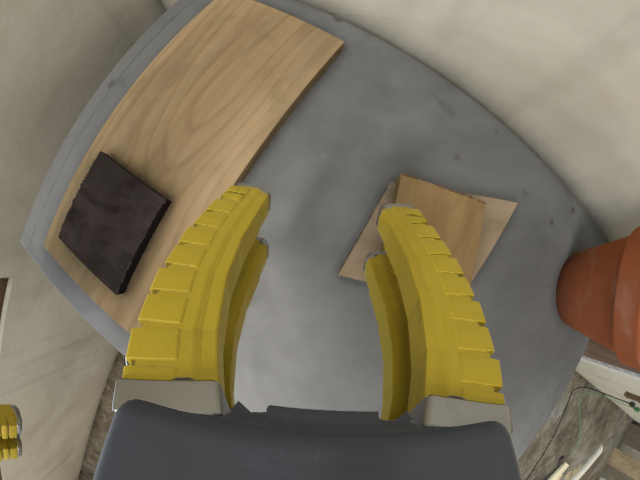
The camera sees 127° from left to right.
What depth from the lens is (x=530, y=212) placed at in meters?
0.273

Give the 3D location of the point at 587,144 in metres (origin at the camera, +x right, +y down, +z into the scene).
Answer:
(0.290, -0.103, 0.205)

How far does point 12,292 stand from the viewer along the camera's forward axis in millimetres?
370

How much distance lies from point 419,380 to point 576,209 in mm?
391

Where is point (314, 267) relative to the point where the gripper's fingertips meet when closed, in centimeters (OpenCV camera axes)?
(-0.5, 2.6, 10.9)

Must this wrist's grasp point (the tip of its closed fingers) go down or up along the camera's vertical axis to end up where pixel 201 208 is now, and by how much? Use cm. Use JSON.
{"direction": "up", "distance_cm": 2.5}

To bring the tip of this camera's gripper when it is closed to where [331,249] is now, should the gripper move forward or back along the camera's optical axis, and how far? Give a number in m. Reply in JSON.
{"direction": "forward", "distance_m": 0.111}

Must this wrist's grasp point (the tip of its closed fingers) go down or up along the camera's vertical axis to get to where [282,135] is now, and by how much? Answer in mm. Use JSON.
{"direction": "up", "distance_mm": 97}

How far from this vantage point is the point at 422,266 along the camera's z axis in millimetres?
101

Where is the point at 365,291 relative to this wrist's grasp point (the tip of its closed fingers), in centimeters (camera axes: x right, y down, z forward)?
(4.1, 4.9, 11.1)

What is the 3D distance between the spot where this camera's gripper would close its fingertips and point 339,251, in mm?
113

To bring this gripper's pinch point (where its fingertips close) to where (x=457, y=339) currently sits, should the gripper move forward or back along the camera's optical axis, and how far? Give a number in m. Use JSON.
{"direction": "back", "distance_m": 0.074}

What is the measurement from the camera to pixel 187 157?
0.773 feet

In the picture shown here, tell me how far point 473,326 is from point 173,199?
245mm

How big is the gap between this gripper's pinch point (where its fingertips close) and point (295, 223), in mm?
113

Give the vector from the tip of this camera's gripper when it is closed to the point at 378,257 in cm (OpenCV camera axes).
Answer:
(3.1, 1.1, 0.5)

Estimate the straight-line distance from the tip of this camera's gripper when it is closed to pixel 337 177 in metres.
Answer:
0.128

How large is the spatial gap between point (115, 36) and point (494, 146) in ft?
2.075

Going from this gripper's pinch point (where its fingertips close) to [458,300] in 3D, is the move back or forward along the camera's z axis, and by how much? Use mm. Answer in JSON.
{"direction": "back", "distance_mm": 61}

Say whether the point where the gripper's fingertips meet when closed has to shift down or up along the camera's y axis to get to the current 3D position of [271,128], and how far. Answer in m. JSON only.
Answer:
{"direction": "up", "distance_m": 0.097}
